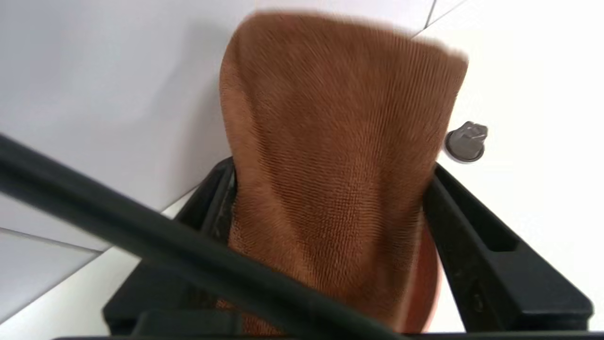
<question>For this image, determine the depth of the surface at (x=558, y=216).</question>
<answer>25.2 cm</answer>
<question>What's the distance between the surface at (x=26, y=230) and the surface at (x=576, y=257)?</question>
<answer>40.4 cm</answer>
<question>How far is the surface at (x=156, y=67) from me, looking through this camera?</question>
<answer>17.5 cm</answer>
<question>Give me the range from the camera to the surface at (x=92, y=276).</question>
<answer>26.5 cm</answer>
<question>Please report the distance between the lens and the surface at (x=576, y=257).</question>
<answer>23.8 cm</answer>
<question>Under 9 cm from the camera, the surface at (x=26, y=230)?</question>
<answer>No</answer>
